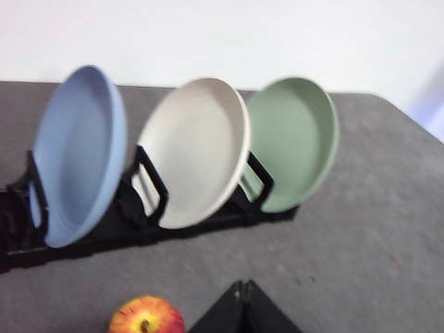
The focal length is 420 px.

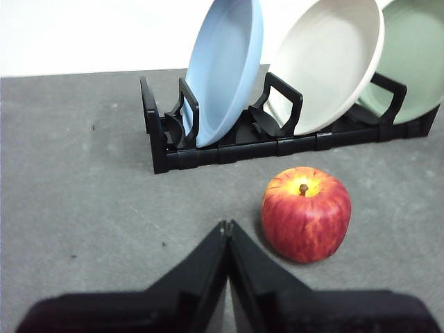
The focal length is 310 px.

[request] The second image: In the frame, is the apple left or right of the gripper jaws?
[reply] Right
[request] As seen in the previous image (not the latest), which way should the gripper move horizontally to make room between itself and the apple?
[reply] Right
